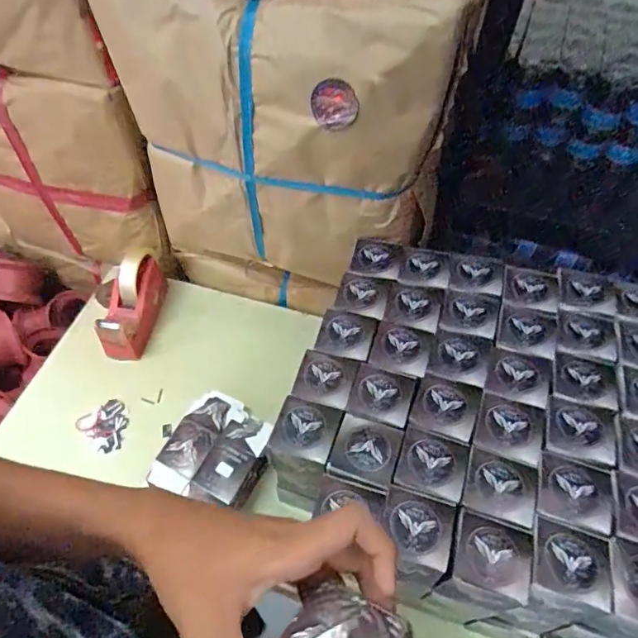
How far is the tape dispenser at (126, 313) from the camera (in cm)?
77.4
